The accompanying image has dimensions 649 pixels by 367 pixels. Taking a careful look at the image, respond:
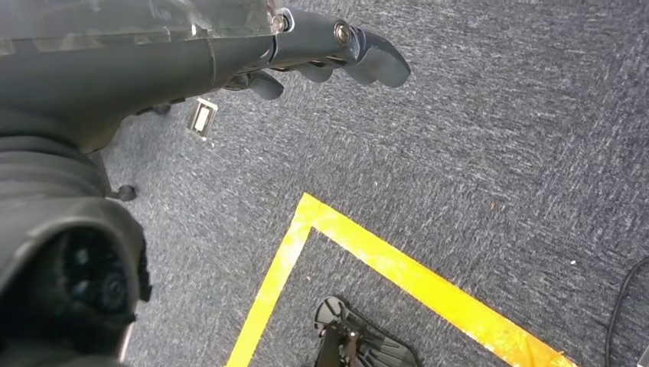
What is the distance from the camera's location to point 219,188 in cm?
90.4

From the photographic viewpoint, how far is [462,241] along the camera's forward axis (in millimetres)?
547

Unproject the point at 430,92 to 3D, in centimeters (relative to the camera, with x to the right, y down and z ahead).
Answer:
(19.2, -16.2, 59.9)

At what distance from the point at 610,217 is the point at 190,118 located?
102.2cm

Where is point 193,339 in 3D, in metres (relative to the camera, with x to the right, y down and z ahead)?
(-0.358, 0.433, 0.892)

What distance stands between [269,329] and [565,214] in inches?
24.24

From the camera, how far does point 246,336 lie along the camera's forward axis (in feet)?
2.573

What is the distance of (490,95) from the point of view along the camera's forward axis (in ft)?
1.791

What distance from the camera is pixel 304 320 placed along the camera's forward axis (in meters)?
0.694

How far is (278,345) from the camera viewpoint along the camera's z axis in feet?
2.375

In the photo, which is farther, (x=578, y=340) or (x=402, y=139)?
(x=402, y=139)

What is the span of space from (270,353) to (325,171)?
426mm

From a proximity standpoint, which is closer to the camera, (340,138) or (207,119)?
(340,138)

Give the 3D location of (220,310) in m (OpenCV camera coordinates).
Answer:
(-0.271, 0.336, 0.848)

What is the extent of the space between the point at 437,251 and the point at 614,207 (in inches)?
9.87

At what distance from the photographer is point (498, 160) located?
53.0cm

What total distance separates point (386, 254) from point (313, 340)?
0.807 ft

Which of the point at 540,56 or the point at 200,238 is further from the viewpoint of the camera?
the point at 200,238

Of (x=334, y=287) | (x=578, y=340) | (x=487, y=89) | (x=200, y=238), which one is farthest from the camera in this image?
(x=200, y=238)

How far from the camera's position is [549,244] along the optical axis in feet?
1.580

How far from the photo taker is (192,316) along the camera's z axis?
903mm

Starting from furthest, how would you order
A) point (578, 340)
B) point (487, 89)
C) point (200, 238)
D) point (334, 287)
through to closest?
point (200, 238) → point (334, 287) → point (487, 89) → point (578, 340)

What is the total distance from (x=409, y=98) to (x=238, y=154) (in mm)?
469
